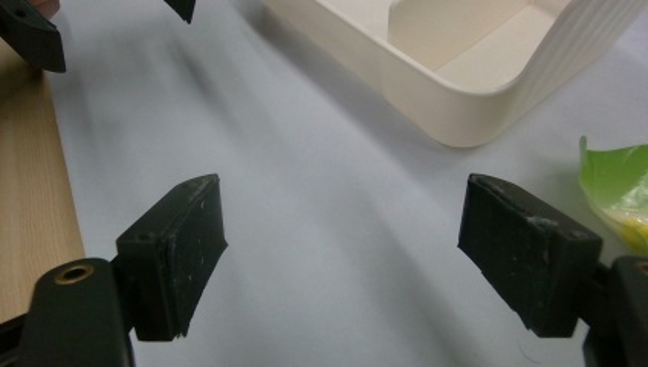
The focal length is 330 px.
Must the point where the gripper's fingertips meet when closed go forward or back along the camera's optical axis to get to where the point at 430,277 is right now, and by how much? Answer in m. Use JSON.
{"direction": "forward", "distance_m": 0.030}

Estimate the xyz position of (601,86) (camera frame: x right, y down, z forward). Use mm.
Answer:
(149, -52, 177)

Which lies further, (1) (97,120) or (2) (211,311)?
(1) (97,120)

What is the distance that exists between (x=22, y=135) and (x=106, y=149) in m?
0.085

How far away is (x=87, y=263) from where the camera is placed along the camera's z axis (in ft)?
0.213

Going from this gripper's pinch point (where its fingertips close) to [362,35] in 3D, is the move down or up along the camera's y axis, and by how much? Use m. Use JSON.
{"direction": "up", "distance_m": 0.076}

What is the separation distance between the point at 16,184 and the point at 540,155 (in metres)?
0.320

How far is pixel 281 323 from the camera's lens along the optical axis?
0.145 meters

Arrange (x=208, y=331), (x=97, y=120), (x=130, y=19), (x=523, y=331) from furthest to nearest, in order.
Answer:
1. (x=130, y=19)
2. (x=97, y=120)
3. (x=208, y=331)
4. (x=523, y=331)

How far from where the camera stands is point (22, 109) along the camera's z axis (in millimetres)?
267

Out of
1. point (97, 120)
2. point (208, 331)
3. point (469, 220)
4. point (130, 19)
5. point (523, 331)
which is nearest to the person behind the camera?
point (469, 220)

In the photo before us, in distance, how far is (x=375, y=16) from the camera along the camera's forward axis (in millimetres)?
244

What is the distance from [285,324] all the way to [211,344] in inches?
1.34

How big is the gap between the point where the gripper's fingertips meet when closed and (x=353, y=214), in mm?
54

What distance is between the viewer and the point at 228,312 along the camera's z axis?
0.152 metres

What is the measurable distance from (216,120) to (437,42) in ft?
0.470

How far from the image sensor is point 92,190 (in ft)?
0.683

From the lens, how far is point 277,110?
21.3 cm

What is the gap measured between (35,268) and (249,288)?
0.130 meters

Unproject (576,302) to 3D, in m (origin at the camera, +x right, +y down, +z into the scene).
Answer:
(0.052, 0.024, 0.068)

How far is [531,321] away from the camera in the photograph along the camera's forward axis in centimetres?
7.3

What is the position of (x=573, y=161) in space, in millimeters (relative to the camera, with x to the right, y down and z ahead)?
(120, -10, 158)

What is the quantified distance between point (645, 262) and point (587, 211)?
0.097 metres

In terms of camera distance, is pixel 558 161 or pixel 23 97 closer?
pixel 558 161

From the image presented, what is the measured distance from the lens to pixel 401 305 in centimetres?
13.9

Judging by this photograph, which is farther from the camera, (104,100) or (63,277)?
(104,100)

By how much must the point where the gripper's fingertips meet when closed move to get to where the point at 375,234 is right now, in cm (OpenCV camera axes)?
(1.6, 1.8, 4.5)
